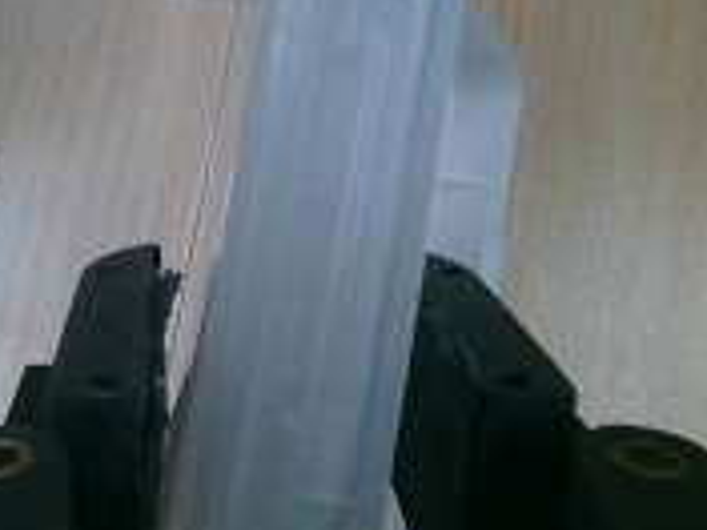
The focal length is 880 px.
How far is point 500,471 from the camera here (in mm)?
77

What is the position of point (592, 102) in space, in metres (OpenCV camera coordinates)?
(0.046, -0.032, 0.185)

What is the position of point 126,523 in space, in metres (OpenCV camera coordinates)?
(-0.019, 0.022, 0.071)

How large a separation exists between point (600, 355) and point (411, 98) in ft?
0.41

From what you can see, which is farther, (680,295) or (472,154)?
(680,295)

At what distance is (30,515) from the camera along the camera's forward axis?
5.9 cm

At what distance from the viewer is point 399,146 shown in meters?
0.07

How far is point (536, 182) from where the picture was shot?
0.18 m

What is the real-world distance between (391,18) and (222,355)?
0.03 metres

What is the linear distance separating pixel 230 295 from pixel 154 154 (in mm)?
104

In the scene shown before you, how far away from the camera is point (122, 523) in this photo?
0.232 ft

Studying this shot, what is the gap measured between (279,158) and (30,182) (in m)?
0.11

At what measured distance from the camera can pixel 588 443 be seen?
7.5cm

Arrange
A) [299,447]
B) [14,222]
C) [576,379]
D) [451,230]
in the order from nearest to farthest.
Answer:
[299,447] < [451,230] < [14,222] < [576,379]

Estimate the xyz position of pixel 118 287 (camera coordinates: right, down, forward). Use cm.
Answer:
(-2.5, 0.2, 8.8)

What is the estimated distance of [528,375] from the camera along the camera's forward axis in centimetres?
7.8

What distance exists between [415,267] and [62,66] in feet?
0.39

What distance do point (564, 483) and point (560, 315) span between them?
0.344ft

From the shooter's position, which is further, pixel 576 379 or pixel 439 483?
pixel 576 379

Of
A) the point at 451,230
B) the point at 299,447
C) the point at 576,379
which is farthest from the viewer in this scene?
the point at 576,379

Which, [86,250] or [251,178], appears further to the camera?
[86,250]

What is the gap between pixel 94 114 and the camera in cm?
16.2

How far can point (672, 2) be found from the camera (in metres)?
0.19
